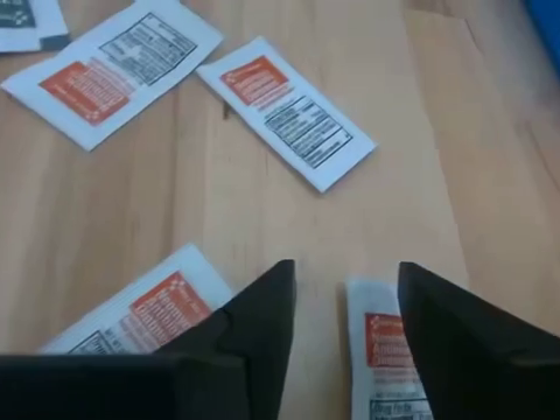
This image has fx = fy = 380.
Prompt: left or right: gripper position relative to the white packet at (285, 110) in the image?
Response: right

Prompt: Would the gripper fingertips undershoot the white packet at (285, 110) given a forward move of 10 centimeters? (yes/no)
Response: No.

